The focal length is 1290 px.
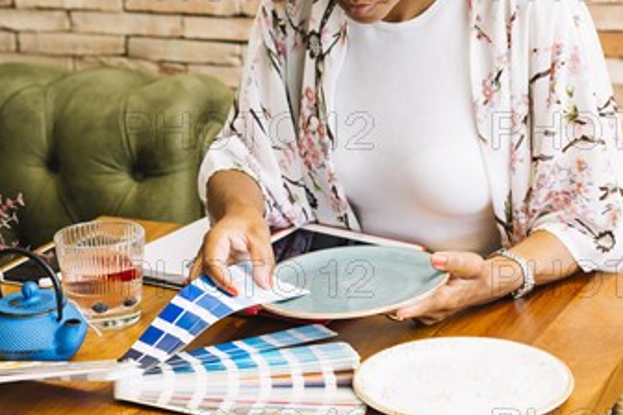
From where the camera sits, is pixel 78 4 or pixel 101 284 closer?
pixel 101 284

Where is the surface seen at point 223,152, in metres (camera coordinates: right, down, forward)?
(-0.14, -0.08, 1.98)

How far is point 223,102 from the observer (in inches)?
104

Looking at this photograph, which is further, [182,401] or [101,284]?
[101,284]

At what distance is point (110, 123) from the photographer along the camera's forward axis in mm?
2572

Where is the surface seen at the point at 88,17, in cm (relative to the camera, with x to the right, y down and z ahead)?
(-52, -44, 299)

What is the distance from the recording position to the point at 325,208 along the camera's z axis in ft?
6.44

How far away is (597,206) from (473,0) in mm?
337

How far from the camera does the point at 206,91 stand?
2623 millimetres

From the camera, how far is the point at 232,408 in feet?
4.60

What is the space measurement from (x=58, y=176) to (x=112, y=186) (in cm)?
15

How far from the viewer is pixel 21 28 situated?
3.07 meters

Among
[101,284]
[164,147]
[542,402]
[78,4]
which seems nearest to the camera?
[542,402]

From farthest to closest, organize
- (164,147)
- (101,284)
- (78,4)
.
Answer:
(78,4), (164,147), (101,284)

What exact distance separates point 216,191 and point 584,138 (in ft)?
1.79

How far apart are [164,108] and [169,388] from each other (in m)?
1.17

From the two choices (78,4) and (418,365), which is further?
(78,4)

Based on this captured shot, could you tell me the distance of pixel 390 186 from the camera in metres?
1.89

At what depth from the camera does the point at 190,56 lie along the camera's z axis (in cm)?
292

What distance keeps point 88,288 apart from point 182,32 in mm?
1322

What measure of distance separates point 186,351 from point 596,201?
604 mm

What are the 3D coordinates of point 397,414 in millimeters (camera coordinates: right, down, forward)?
(90, 216, 1356)

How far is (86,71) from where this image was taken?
8.90 ft
